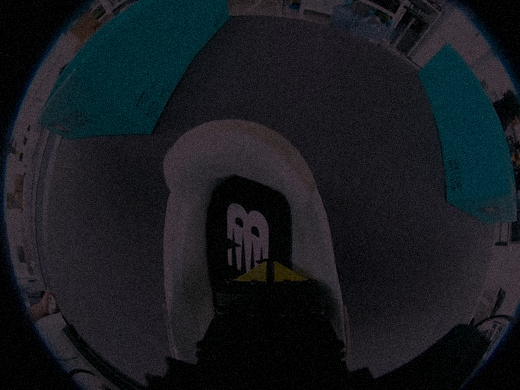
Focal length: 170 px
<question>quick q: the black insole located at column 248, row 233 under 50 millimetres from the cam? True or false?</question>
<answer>false</answer>
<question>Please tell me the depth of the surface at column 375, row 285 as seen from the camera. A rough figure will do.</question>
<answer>approximately 150 millimetres</answer>
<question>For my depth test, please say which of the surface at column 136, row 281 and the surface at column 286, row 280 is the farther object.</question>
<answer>the surface at column 136, row 281</answer>
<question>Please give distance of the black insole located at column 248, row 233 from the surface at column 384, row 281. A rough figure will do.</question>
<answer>approximately 170 millimetres</answer>
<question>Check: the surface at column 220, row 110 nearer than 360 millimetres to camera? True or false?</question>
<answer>true</answer>
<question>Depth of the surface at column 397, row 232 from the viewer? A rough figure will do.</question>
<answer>approximately 157 millimetres</answer>
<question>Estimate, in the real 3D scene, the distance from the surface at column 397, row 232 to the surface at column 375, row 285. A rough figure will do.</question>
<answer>approximately 67 millimetres</answer>
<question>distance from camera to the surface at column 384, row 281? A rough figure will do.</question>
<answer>approximately 151 millimetres</answer>
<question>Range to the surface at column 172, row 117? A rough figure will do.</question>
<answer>approximately 162 millimetres</answer>
